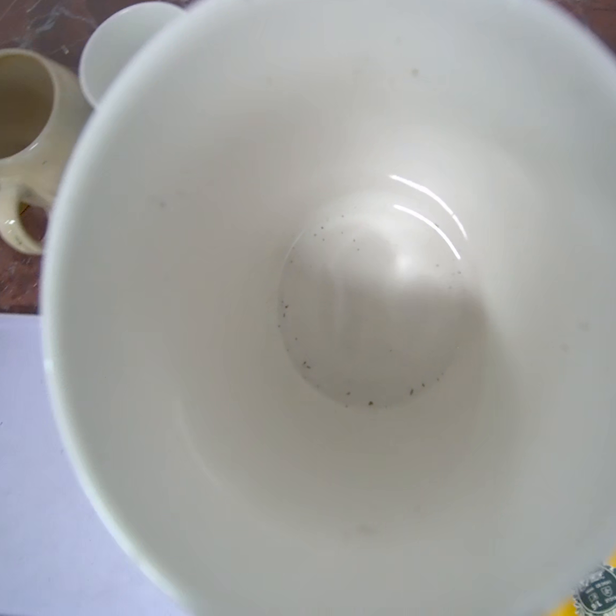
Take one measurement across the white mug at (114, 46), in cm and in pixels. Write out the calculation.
Actual size ≈ 7.3 cm
Edge pixels: (80, 84), (157, 1)
Size in pixels = √((157 - 80)² + (84 - 1)²) = 113 px
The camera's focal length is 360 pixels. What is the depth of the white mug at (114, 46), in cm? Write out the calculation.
Distance from the camera = focal length × actual size / size in pixels = 360 × 7.3 / 113 = 23.3 cm
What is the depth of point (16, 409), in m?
0.308
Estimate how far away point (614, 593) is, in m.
0.232
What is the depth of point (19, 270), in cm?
33.7
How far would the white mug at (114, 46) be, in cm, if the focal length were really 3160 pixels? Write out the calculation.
Distance from the camera = focal length × actual size / size in pixels = 3160 × 7.3 / 113 = 204.1 cm
